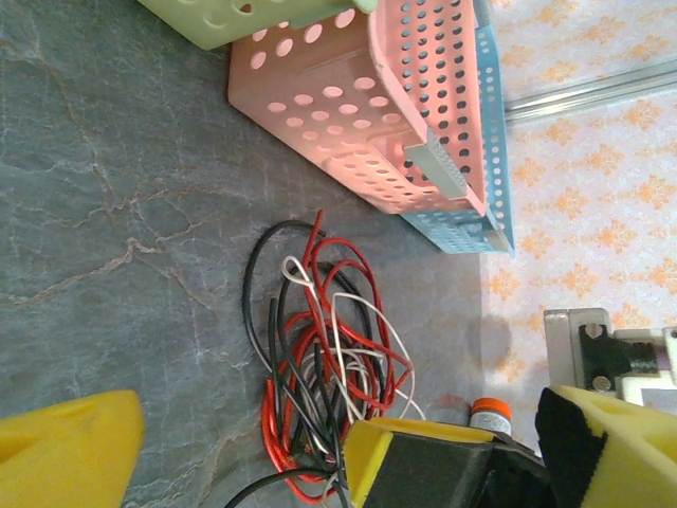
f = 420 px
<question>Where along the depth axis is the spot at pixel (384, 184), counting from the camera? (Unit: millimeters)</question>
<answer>285 millimetres</answer>
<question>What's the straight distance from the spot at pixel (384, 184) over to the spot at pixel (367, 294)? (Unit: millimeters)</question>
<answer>88 millimetres</answer>
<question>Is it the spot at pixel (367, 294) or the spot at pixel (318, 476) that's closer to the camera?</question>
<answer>the spot at pixel (318, 476)</answer>
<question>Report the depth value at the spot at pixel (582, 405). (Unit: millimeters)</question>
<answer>79 millimetres</answer>
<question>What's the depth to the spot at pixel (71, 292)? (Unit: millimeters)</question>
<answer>131 millimetres</answer>
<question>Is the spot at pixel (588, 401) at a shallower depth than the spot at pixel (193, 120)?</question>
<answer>yes</answer>
